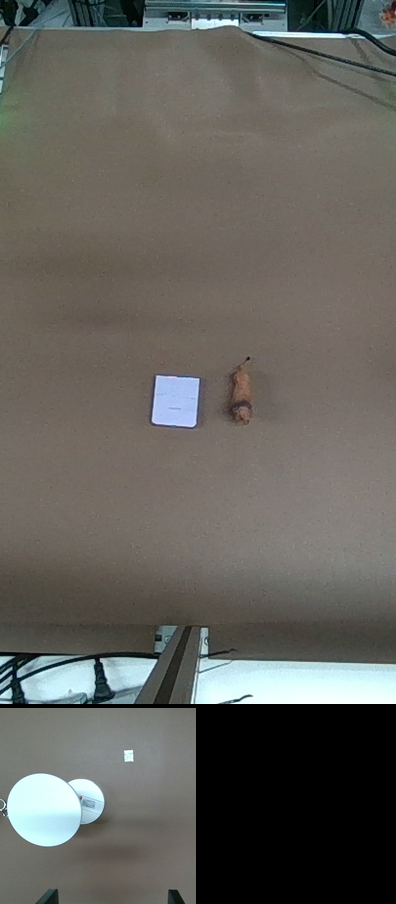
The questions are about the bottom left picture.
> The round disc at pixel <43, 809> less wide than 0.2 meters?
yes
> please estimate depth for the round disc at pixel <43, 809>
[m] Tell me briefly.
0.292 meters.
